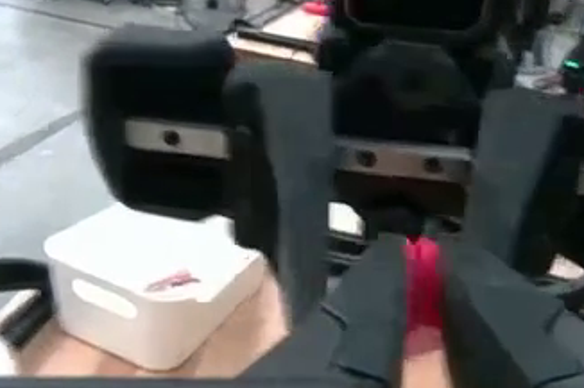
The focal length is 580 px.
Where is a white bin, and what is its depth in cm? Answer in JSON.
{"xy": [154, 276], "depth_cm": 59.1}
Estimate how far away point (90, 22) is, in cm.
482.3
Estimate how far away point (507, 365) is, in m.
0.065
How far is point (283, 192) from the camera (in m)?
0.140
